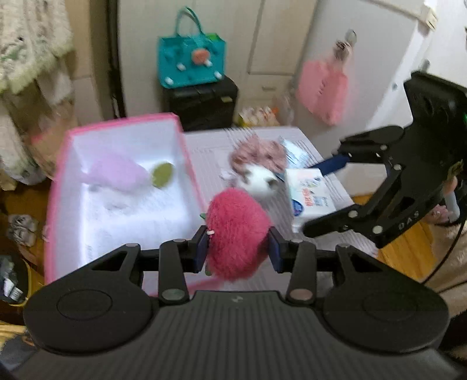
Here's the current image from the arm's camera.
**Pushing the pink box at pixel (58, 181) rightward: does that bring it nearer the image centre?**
yes

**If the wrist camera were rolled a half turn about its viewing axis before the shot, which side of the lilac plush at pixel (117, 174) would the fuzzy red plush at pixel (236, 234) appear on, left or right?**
left

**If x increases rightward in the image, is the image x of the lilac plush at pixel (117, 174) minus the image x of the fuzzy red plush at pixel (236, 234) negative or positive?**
negative

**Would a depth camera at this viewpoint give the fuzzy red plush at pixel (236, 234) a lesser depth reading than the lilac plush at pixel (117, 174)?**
yes

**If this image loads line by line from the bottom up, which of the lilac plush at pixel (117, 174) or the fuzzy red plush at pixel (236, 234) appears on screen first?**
the fuzzy red plush

